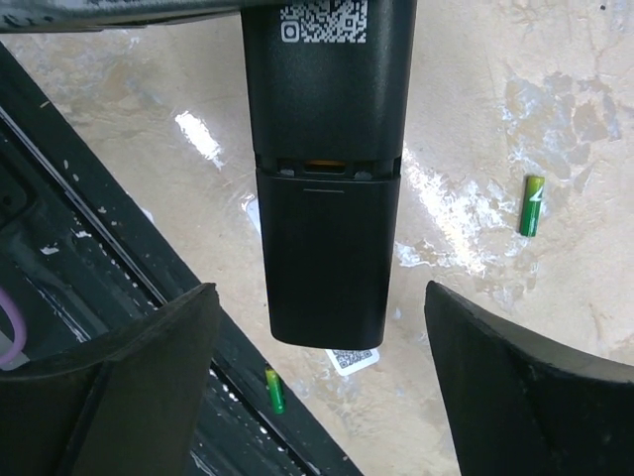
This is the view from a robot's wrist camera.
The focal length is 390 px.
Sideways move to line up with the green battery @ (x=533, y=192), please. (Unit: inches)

right 5.8 inches

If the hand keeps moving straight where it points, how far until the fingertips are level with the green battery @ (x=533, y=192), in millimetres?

~121 millimetres

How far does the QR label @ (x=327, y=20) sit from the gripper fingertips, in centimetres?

~9.4 centimetres

